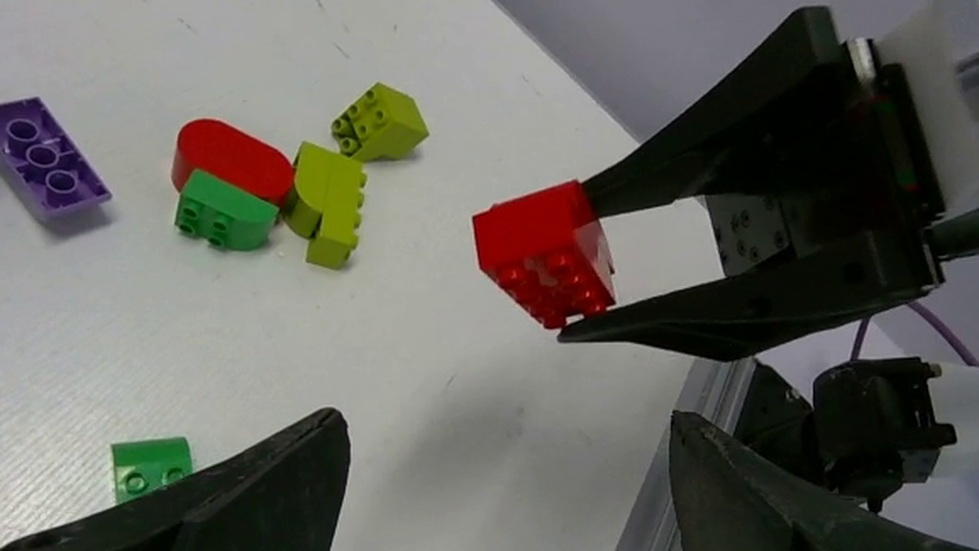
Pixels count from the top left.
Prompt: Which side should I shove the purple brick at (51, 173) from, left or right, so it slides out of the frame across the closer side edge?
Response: Right.

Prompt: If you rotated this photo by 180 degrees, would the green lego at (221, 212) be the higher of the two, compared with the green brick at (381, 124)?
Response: Yes.

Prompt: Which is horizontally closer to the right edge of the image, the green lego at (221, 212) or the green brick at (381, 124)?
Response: The green brick.

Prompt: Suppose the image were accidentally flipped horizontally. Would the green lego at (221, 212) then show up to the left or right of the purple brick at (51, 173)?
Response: Left.

